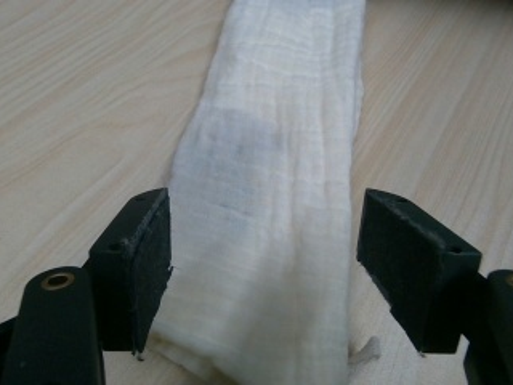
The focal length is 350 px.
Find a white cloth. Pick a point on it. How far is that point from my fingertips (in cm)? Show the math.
Where the fingertips would meet: pixel (265, 215), depth ≈ 11.4 cm
White cloth: pixel (250, 328), depth ≈ 13.4 cm
Forward = object depth − fingertip depth = 13.4 − 11.4 = 2.0 cm
Right of the fingertips ≈ -0.4 cm
Down from the fingertips ≈ 4.5 cm
Total distance = √(forward² + right² + down²) = √(2.0² + (-0.4)² + 4.5²) = 4.9 cm
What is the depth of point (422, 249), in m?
0.074
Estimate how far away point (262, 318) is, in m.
0.136
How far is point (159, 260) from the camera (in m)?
0.088
